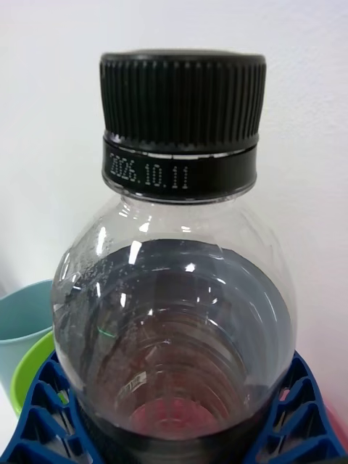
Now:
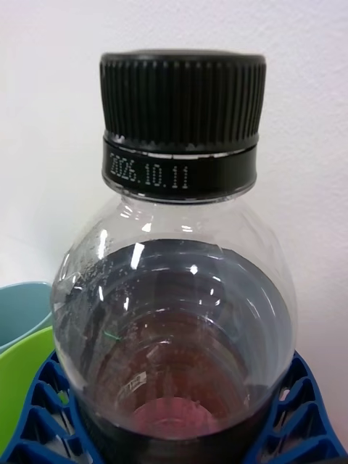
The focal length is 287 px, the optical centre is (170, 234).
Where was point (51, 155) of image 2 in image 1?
[90, 165]
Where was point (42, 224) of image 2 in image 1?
[78, 225]
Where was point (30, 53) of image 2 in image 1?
[77, 80]
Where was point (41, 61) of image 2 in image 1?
[87, 86]
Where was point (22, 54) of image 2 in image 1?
[71, 80]
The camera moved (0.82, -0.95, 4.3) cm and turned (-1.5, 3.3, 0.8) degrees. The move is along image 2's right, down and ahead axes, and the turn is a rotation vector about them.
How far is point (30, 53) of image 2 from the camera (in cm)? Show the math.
Match in image 1: (77, 80)
Lens distortion: too large to triangulate
Estimated depth ≈ 28.3 cm
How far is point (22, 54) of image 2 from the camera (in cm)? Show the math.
Match in image 1: (71, 80)
Lens distortion: too large to triangulate
Estimated depth ≈ 29.1 cm
